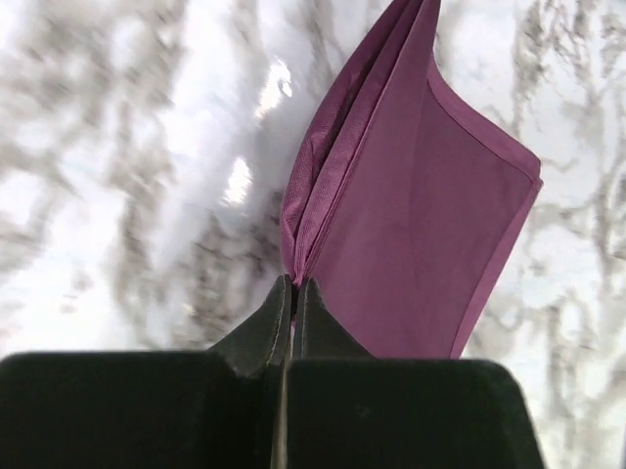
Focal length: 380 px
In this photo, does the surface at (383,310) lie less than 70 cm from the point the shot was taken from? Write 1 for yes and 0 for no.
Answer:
1
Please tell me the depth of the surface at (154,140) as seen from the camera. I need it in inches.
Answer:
From the lens, the surface at (154,140) is about 10.4 in away.
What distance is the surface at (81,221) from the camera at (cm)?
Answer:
From where the picture was taken, the surface at (81,221) is about 25.1 cm away.
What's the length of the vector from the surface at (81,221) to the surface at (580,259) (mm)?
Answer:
A straight line from the surface at (81,221) to the surface at (580,259) would be 414 mm long.
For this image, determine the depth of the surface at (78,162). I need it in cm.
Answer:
In this image, the depth of the surface at (78,162) is roughly 25.2 cm.
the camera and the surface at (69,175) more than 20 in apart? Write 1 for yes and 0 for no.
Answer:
0
